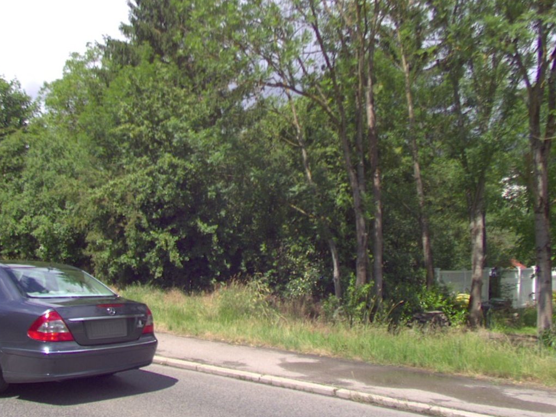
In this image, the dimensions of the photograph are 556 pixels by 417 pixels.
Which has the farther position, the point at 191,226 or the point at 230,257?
the point at 230,257

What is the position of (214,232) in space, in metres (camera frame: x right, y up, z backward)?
(-1.89, -0.71, -16.13)

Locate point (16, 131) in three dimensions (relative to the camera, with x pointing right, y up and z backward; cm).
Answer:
(-1213, 356, -2386)

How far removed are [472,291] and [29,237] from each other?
16.6 m

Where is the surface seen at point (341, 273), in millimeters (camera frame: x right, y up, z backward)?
(1732, -1787, -15790)

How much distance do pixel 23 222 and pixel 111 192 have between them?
6.53 meters

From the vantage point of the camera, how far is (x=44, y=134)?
76.1ft

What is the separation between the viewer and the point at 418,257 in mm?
20729

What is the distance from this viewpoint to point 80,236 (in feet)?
64.8

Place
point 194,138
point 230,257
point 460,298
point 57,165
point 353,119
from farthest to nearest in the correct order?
point 57,165 → point 460,298 → point 230,257 → point 194,138 → point 353,119

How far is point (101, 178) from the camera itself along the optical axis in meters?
16.5

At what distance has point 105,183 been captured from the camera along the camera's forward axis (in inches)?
626

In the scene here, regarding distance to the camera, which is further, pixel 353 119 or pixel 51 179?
pixel 51 179

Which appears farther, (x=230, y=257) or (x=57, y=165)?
(x=57, y=165)

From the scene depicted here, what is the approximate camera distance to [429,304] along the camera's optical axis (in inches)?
715

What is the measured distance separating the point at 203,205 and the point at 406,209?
9.48 m

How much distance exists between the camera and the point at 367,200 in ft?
50.0

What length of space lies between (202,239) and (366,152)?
212 inches

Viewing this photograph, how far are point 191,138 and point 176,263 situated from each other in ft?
13.1

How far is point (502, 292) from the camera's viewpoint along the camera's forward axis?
2409 centimetres

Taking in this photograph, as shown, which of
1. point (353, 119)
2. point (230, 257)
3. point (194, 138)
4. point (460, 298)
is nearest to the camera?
point (353, 119)

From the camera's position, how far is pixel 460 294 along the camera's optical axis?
770 inches

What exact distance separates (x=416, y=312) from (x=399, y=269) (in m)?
2.96
